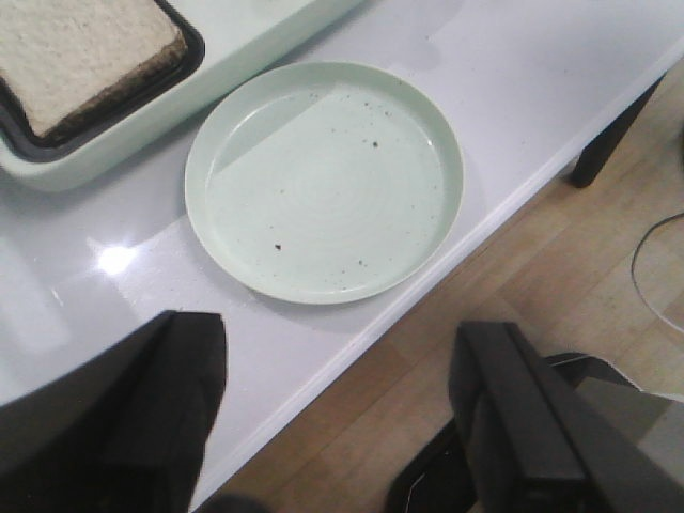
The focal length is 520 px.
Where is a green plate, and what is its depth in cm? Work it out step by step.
Location: (324, 171)
Edges: (185, 183), (462, 183)
Apparent span = 462 − 185 = 277 px
Real span ≈ 18.2 cm
Distance = focal length × real span ÷ apparent span = 520 × 18.2 ÷ 277 = 34.2 cm
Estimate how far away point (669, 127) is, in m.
1.238
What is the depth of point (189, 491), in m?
0.090
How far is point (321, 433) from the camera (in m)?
1.022
